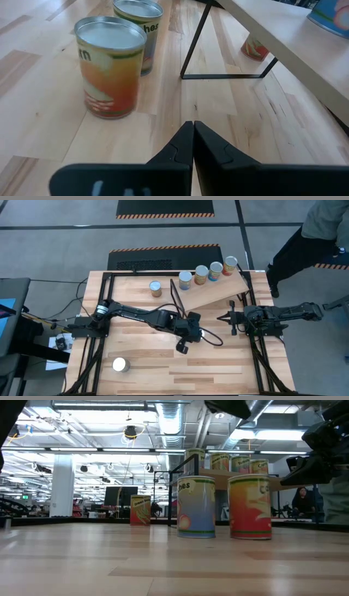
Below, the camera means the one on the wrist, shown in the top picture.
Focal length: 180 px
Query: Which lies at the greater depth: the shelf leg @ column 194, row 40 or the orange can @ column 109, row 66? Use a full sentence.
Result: Comparing how far the shelf leg @ column 194, row 40 and the orange can @ column 109, row 66 are from the camera, the farther is the shelf leg.
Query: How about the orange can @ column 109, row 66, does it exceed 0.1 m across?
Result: no
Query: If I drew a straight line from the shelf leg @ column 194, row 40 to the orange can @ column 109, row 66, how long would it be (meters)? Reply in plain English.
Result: Straight-line distance, the shelf leg @ column 194, row 40 to the orange can @ column 109, row 66: 0.141 m.
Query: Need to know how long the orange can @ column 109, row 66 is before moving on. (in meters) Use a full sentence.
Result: The actual length of the orange can @ column 109, row 66 is close to 0.113 m.
